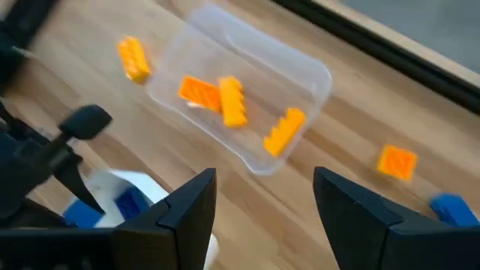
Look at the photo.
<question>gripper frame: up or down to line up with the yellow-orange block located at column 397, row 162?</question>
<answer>Move down.</answer>
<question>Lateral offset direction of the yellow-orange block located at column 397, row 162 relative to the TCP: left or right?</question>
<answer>Right!</answer>
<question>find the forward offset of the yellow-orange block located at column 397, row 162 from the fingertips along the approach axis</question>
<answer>Still 16 centimetres.</answer>
